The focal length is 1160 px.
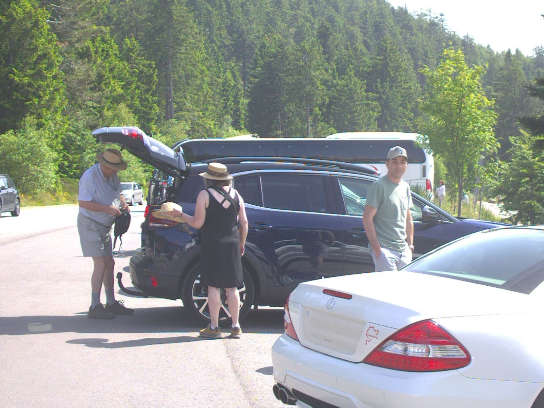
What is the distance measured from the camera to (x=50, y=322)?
1172 cm

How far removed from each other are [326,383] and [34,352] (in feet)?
15.1

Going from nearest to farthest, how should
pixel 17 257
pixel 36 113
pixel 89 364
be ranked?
pixel 89 364 < pixel 17 257 < pixel 36 113

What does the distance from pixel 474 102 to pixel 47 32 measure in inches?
2264

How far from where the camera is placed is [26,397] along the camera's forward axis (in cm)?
794

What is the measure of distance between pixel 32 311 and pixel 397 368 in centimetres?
801

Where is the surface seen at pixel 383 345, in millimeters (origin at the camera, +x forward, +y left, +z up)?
(5566, -533, -674)

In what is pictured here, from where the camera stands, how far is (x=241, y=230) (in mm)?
10615

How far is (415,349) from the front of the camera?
5.40m

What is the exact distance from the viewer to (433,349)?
17.6 feet

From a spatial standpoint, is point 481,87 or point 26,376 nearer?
point 26,376

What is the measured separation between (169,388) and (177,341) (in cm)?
216

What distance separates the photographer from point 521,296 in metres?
5.82

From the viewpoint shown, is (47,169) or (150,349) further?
(47,169)

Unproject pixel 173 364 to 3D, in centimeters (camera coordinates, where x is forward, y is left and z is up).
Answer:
(927, 78, -127)

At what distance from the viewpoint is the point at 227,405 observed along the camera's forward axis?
25.4 ft

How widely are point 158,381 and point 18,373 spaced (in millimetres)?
1127

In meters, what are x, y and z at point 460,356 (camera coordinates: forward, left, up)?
(5.34, -0.87, -0.70)

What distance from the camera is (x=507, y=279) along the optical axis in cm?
630

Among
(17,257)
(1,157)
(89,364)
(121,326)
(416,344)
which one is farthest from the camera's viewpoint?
(1,157)

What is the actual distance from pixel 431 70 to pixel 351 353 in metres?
21.9

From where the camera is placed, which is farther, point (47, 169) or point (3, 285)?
point (47, 169)

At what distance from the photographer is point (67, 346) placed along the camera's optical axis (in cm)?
1013
